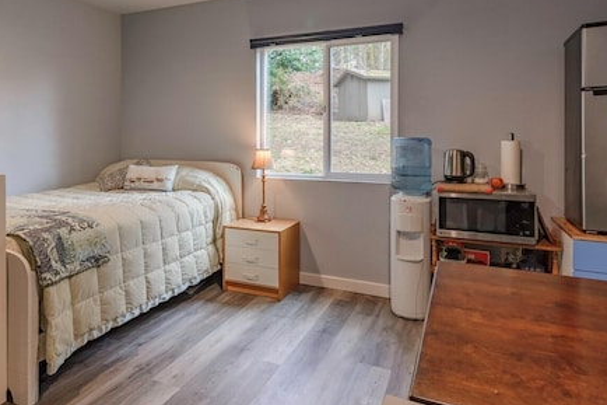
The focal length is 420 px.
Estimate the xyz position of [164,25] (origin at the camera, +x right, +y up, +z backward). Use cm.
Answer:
(-141, 179, -402)

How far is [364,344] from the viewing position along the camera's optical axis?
9.00 ft

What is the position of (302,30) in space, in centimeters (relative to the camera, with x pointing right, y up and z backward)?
(-1, 148, -352)

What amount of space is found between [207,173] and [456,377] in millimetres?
3247

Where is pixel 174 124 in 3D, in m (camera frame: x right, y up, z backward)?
(-1.31, 0.79, -4.10)

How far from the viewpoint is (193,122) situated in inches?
158

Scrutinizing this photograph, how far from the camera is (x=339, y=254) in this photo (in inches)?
143

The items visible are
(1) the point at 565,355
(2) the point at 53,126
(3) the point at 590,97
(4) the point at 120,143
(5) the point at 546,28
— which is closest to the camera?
(1) the point at 565,355

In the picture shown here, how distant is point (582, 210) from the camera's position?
253 centimetres

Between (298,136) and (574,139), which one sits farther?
(298,136)

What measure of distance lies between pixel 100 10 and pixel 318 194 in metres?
2.88

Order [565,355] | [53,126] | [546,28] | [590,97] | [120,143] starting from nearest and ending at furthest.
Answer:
[565,355]
[590,97]
[546,28]
[53,126]
[120,143]

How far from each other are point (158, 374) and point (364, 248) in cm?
188

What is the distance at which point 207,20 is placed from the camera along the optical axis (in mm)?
3837

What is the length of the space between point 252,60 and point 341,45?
81 cm

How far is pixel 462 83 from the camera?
10.4ft

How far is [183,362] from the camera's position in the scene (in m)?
2.42

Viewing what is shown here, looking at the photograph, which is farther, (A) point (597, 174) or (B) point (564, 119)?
(B) point (564, 119)

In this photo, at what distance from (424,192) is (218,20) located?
2.42m

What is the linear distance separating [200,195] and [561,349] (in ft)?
9.62

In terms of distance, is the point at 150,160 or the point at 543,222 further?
the point at 150,160

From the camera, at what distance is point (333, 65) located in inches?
140

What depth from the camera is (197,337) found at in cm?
272
